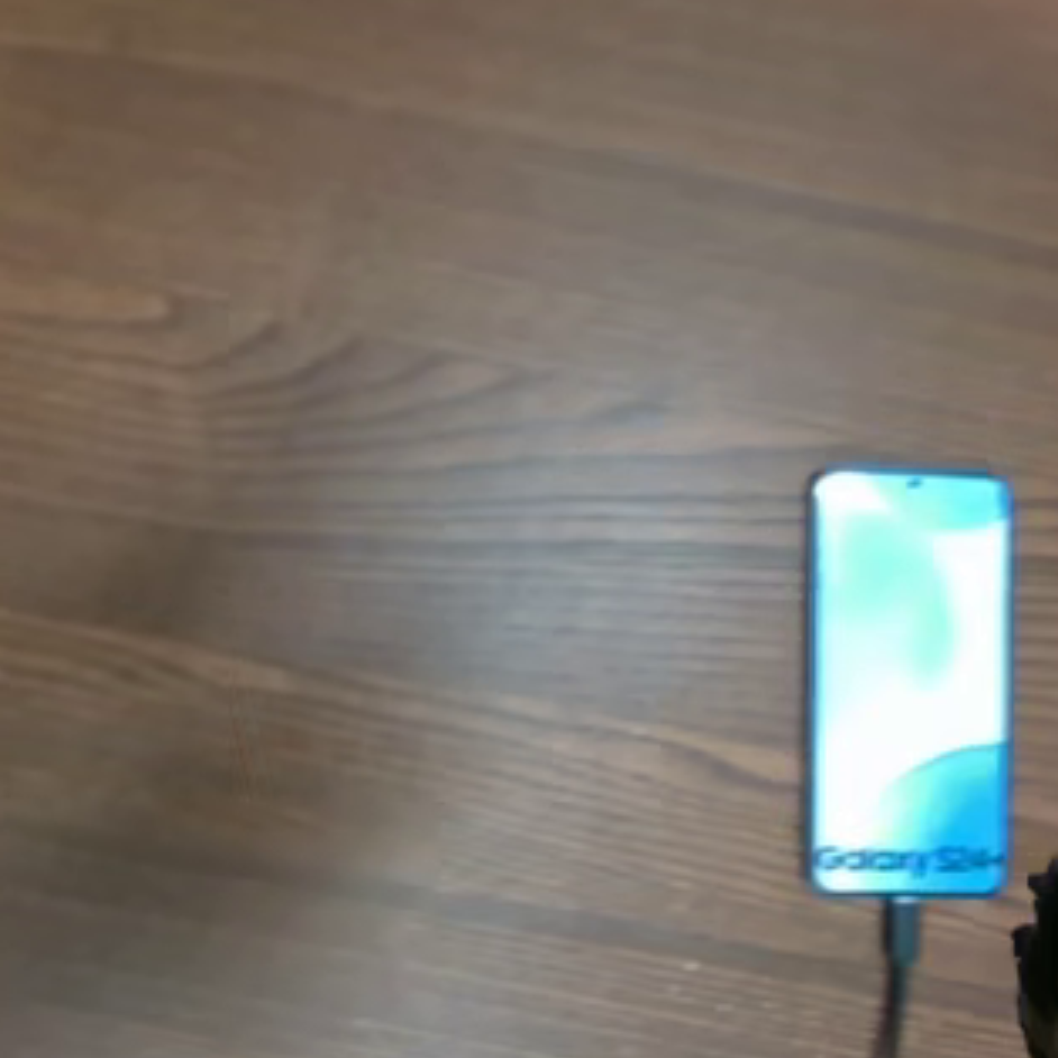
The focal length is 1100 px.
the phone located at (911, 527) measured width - 7.7 centimetres
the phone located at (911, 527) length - 15.7 centimetres
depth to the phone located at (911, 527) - 40.7 centimetres
